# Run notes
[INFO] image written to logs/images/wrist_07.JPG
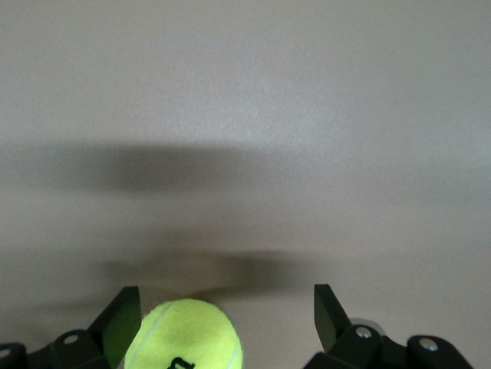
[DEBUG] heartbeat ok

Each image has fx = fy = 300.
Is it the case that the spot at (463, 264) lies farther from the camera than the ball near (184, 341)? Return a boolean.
true
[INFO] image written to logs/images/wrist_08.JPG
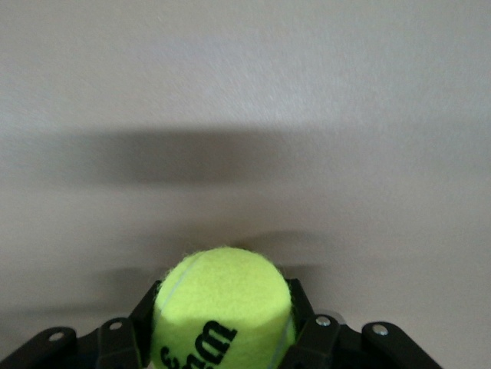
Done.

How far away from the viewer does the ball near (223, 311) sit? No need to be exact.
11 cm
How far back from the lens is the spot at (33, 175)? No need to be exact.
15 cm
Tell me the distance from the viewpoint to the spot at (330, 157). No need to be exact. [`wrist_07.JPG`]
20 cm
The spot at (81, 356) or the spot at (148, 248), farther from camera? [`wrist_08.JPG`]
the spot at (148, 248)
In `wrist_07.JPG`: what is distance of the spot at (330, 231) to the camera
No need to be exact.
20 cm
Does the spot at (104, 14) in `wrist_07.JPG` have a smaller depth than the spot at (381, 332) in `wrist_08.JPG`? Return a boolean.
false
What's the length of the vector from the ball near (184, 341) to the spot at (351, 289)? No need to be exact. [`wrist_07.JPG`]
12 cm
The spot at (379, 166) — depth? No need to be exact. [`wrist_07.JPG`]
20 cm
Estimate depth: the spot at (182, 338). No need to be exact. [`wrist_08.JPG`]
11 cm
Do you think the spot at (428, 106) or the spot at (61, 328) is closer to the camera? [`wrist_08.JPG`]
the spot at (61, 328)
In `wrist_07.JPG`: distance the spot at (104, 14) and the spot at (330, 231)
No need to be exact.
20 cm
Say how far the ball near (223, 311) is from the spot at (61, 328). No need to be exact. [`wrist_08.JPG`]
6 cm
